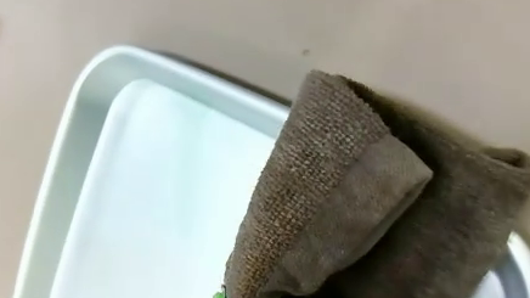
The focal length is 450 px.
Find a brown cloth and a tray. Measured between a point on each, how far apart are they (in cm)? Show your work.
Brown cloth: pixel (338, 179), depth ≈ 11.7 cm
Tray: pixel (162, 147), depth ≈ 26.4 cm
Offset across the image ≈ 7.2 cm
Depth offset = 26.4 − 11.7 = 14.7 cm
Distance = √(offset across the image² + depth offset²) = √(7.2² + 14.7²) = 16.4 cm
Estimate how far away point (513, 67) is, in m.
0.15
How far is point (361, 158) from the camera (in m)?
0.12
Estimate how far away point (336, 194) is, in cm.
11.7
